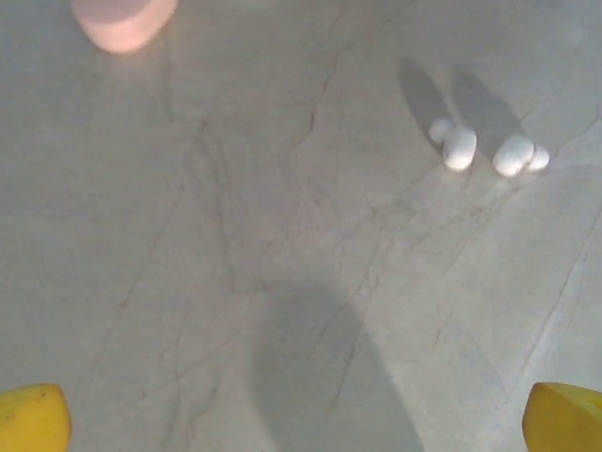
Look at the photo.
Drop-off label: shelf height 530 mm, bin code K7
[request] What's the depth of the surface at column 415, row 216 in this frame, in cm? Tell me briefly.
[reply] Somewhere near 21.7 cm.
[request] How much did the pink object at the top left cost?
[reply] The photo can't show what the pink object cost, so I can't tell.
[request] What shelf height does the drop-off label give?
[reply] 530 mm
[request] Depth reading at the surface at column 297, row 429, in cm? Tell me briefly.
[reply] Estimated at 18.1 cm.
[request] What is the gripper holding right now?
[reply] Nothing
[request] How far away does the spot at column 461, row 148 sit from the point where this was shot, in cm? Answer in a sentence.
[reply] It's roughly 21.7 cm from the lens.
[request] the depth at the surface at column 584, row 238, in cm? Answer in a sentence.
[reply] The surface at column 584, row 238 sits about 21.7 cm away.
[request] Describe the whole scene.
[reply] A grey, marble-like surface with faint veins fills the view, with yellow gripper fingertips at the lower left and right edges. Two small white rounded objects lie close together at the upper right, casting shadows. Part of a smooth pink object shows at the top left.
